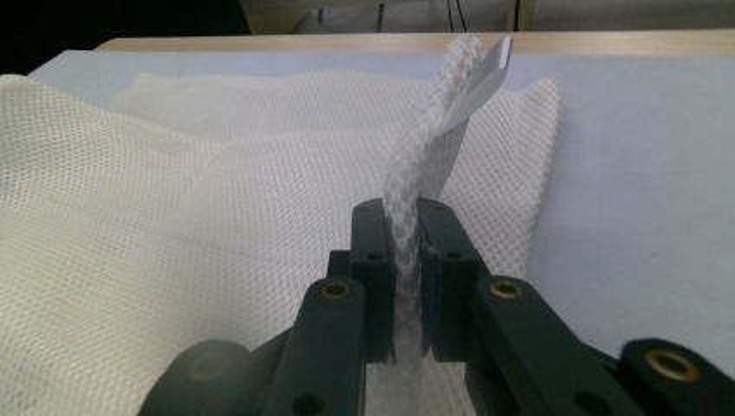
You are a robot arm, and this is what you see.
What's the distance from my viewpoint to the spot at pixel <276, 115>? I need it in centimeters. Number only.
28
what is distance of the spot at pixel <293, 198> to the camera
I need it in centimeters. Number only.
22
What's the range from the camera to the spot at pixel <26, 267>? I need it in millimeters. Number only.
229
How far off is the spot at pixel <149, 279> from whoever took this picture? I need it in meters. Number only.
0.21
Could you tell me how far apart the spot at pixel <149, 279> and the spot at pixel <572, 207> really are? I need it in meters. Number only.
0.23
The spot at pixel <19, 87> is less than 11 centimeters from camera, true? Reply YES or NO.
NO
